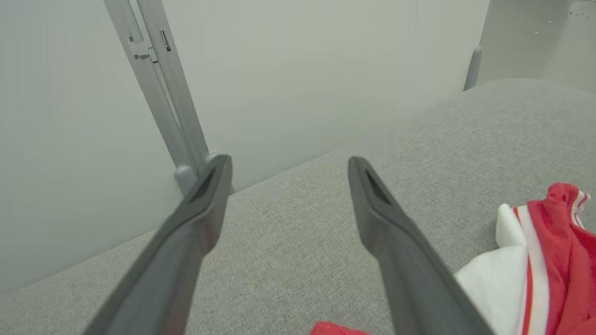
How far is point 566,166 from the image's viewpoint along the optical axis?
330 mm

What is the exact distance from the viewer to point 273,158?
27.98 inches

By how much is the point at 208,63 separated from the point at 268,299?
430 millimetres

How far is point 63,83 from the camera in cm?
40.8

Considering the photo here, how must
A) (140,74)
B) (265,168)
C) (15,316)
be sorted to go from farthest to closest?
(265,168), (140,74), (15,316)

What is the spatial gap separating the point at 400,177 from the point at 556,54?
2285 millimetres

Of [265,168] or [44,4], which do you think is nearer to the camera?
[44,4]

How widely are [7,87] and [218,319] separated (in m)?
0.448

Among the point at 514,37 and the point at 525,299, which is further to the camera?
the point at 514,37

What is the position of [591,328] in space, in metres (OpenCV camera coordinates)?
(0.169, 0.093, 0.171)

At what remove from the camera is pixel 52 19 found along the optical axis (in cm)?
36.3

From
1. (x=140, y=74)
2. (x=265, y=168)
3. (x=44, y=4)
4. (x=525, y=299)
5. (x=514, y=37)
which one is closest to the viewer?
(x=525, y=299)

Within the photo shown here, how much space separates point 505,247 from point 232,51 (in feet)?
1.609

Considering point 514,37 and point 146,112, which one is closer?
point 146,112

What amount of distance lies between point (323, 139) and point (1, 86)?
2.077ft

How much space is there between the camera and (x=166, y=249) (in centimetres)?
6.8

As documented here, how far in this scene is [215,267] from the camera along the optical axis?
25.5 cm

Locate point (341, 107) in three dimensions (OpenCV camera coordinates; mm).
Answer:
(111, -153, 746)

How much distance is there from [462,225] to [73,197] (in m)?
0.596

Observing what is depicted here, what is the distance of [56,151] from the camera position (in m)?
0.447

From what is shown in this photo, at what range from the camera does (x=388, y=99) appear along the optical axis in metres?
0.832

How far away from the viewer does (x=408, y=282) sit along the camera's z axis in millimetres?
67

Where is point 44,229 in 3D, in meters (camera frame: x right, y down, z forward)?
(-0.459, 0.113, 0.496)
